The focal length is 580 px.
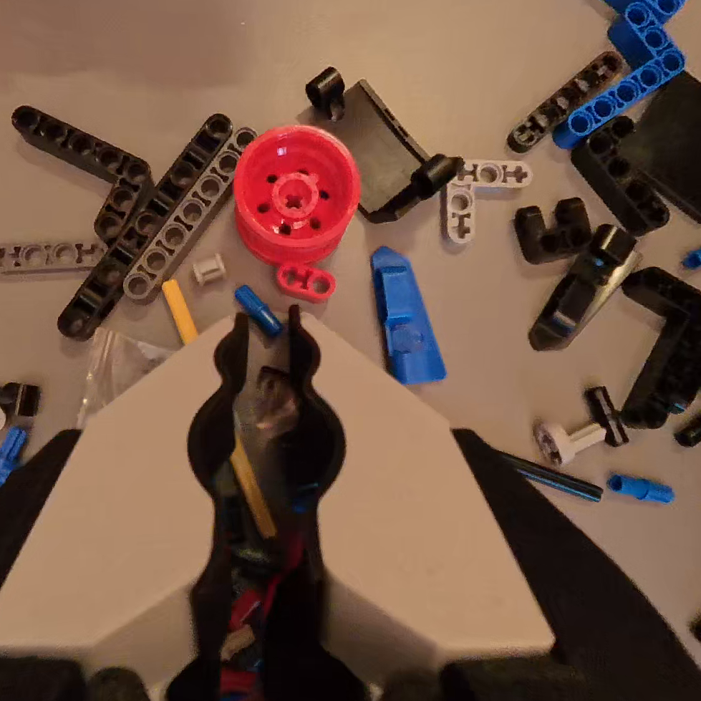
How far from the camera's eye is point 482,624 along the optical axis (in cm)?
6.7

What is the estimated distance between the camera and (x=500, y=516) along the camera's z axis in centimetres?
8.2

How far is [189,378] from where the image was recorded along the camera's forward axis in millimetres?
103

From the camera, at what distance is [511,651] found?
0.07m

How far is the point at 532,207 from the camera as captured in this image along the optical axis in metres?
0.17

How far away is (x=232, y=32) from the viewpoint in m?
0.16

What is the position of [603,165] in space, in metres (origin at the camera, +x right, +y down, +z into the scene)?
(0.065, -0.049, 0.169)

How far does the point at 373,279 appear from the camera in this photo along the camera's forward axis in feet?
0.53

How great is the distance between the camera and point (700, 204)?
7.01 inches

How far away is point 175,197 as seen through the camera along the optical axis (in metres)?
0.15

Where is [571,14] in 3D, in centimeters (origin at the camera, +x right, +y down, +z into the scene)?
(6.1, -9.7, 18.3)
